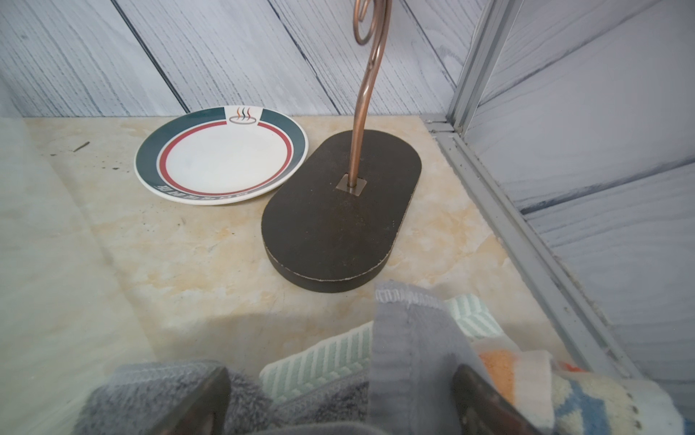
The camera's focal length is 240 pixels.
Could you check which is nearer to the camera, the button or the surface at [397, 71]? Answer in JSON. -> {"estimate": null}
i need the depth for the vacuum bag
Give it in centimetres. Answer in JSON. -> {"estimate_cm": null}
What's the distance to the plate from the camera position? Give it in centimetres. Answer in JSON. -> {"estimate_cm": 25.1}
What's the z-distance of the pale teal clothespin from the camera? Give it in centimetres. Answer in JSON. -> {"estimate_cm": null}
